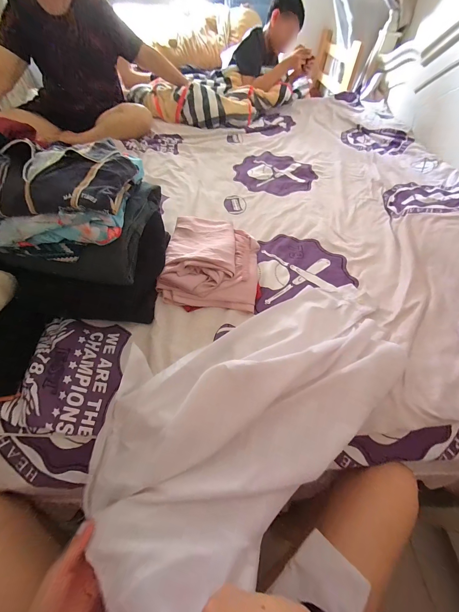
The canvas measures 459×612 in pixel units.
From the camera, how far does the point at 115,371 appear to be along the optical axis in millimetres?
507

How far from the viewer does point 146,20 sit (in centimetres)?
168.1

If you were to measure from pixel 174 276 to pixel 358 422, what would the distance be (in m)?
0.47

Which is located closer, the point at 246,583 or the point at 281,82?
the point at 246,583

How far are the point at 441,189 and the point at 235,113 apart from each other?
942mm

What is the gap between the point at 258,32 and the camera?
1.29m

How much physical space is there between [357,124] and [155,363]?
1455 mm

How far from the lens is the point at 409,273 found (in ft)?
2.24

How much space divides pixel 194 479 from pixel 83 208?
47.2cm

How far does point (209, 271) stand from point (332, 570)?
566mm

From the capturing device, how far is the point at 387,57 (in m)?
1.22

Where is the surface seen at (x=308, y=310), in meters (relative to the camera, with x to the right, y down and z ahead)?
(0.181, 0.011, 0.585)

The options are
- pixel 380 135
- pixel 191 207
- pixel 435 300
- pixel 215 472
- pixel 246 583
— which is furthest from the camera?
pixel 380 135

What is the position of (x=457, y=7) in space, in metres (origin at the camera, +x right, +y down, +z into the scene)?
(0.921, -1.206, 1.030)

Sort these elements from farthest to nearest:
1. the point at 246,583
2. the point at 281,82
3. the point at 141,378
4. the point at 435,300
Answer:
the point at 281,82 > the point at 435,300 > the point at 141,378 > the point at 246,583

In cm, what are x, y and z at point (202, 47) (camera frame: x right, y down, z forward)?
(-18.2, -174.1, 171.9)

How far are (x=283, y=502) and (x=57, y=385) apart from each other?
0.44m

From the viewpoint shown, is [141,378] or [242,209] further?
[242,209]

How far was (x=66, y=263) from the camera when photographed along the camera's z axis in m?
0.47

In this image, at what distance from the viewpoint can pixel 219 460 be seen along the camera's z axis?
16.29 inches

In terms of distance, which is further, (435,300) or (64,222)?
(435,300)

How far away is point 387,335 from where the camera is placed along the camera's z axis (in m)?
0.57

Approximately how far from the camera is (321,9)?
4.994 ft
